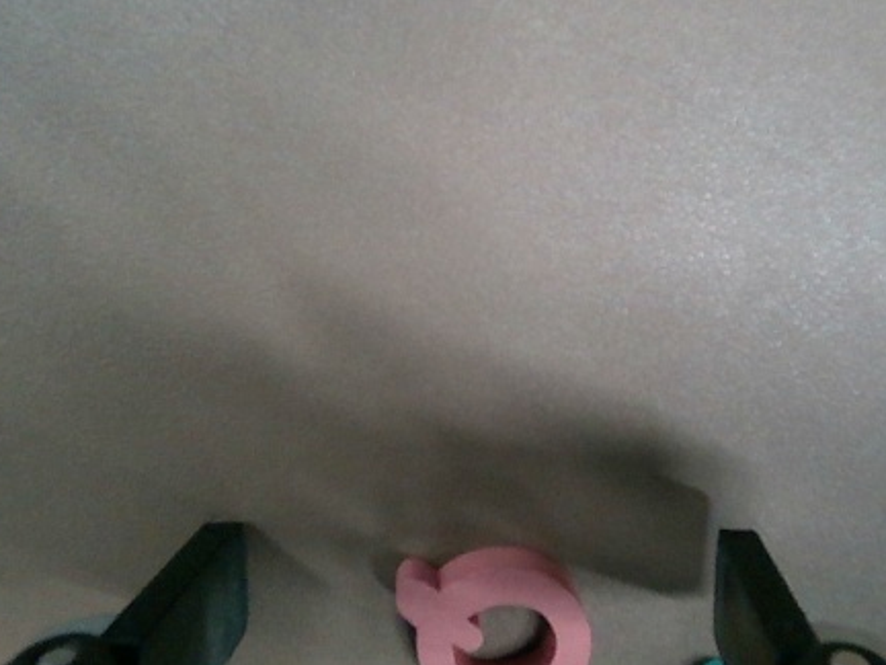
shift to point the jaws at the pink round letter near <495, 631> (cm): right by 0.3, then down by 0.6
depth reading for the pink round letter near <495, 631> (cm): 15.1
